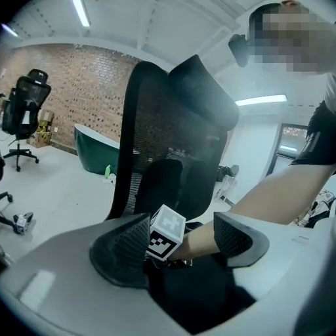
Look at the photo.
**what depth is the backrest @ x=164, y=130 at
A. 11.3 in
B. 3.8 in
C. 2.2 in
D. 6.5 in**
A

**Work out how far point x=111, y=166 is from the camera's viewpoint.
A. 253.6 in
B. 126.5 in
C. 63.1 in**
C

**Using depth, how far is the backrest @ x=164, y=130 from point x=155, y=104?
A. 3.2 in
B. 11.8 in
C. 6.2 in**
A

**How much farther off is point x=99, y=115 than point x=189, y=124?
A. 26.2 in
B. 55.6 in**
B

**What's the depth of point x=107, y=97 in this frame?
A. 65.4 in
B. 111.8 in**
A

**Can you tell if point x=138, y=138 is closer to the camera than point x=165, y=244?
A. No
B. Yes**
A

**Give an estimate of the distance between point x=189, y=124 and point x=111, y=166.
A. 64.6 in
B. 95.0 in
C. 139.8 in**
A

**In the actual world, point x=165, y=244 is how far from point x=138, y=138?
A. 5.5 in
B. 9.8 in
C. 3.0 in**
B

